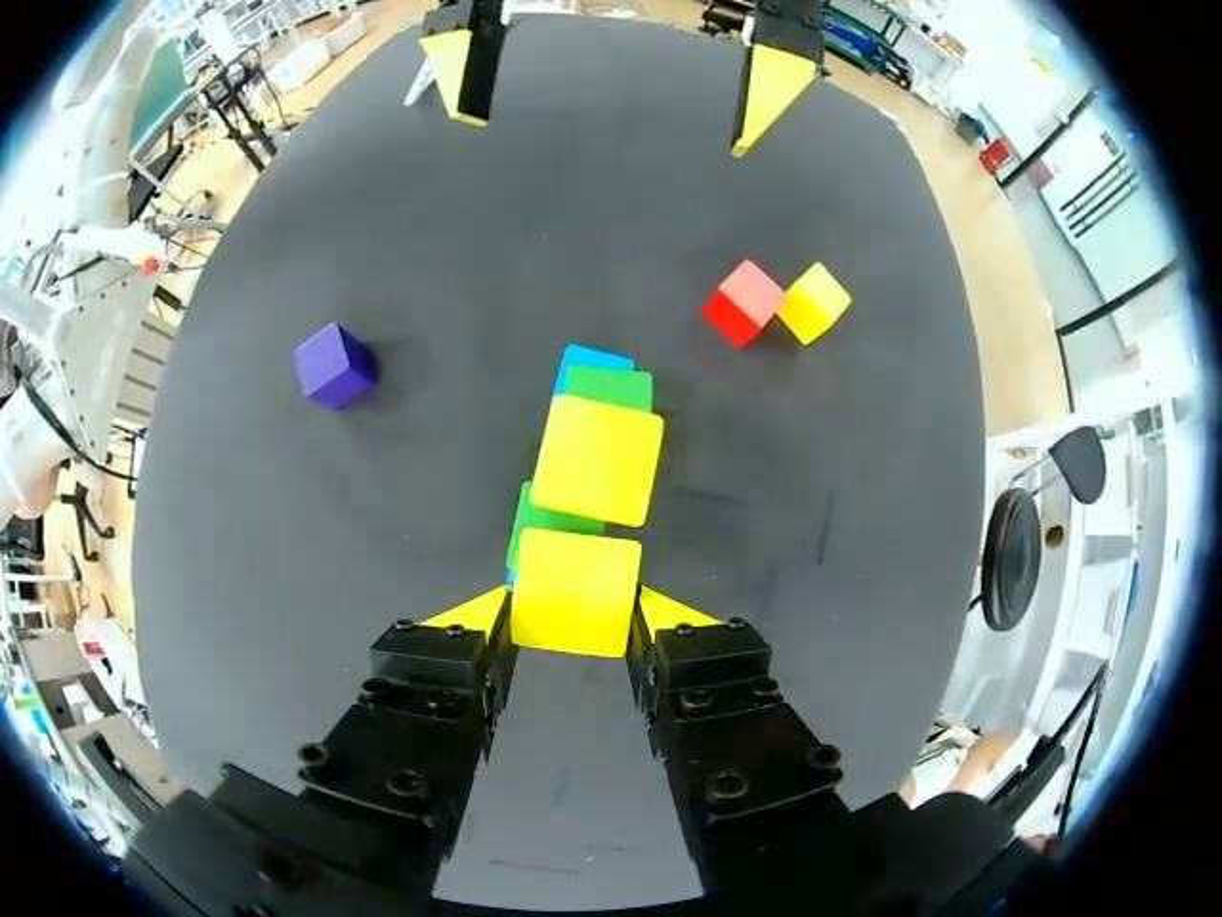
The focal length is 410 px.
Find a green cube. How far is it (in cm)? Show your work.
Pixel: (613, 386)
Edge pixels: (567, 376), (651, 393)
Apparent span = √((651 - 567)² + (393 - 376)²) = 86 px
True span ≈ 3.1 cm
Depth = focal length · true span / apparent span = 410 · 3.1 / 86 = 14.8 cm
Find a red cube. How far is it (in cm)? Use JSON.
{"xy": [749, 297], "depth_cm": 18.1}
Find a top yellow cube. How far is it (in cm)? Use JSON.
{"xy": [816, 300], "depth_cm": 18.3}
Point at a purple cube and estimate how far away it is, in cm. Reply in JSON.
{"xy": [337, 371], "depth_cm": 16.5}
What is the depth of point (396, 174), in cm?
22.0
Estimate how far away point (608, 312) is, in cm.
20.6
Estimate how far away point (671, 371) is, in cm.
20.2
